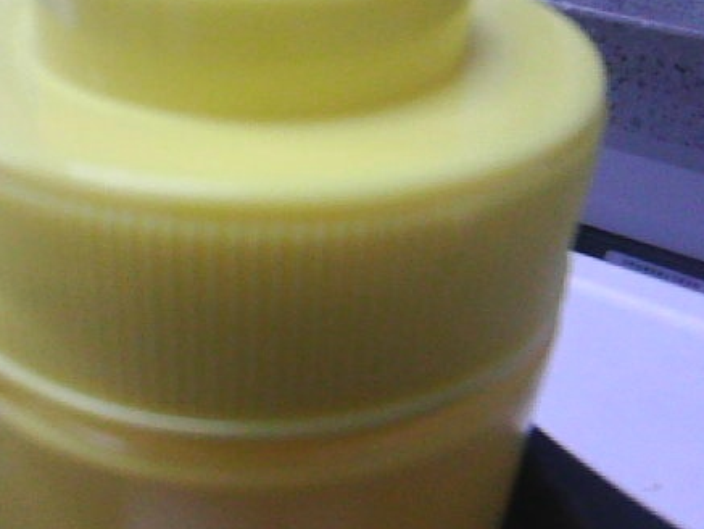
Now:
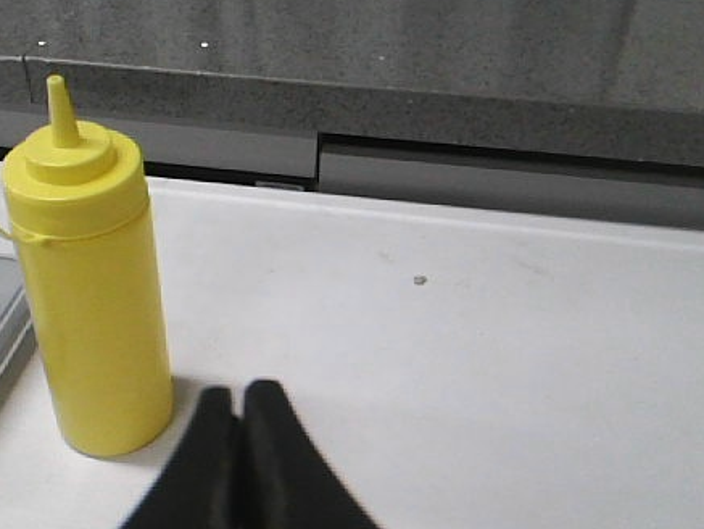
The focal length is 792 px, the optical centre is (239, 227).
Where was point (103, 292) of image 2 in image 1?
out of view
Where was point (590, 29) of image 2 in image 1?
out of view
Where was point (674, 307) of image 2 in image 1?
out of view
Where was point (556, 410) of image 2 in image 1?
out of view
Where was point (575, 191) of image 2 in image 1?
out of view
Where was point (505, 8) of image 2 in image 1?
out of view
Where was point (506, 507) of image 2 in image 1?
out of view
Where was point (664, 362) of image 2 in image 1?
out of view
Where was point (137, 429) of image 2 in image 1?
out of view
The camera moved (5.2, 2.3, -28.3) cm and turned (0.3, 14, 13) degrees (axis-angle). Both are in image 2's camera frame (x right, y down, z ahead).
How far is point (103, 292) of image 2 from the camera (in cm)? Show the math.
Match in image 1: out of view, so can't triangulate
Estimated depth: about 35.7 cm
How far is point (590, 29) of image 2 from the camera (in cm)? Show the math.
Match in image 1: out of view, so can't triangulate
Estimated depth: about 62.1 cm
